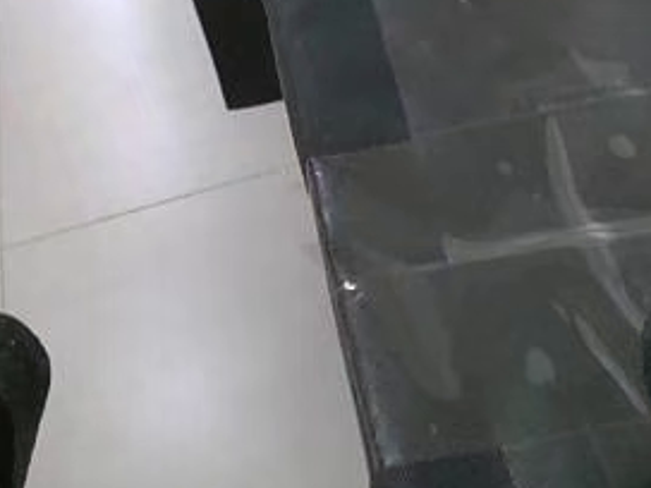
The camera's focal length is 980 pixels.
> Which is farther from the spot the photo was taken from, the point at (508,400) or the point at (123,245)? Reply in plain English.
Looking at the point at (508,400) and the point at (123,245), the one further back is the point at (123,245).
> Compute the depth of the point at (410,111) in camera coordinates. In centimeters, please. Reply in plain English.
The distance from the camera to the point at (410,111) is 20.1 cm.
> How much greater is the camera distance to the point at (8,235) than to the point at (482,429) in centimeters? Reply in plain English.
The distance from the camera to the point at (8,235) exceeds that to the point at (482,429) by 89.6 cm.
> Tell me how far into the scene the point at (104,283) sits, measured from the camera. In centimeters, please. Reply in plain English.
From the viewpoint of this photo, the point at (104,283) is 98.9 cm away.
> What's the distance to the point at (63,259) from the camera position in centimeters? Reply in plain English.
Relative to the camera, the point at (63,259) sits at a depth of 101.6 cm.
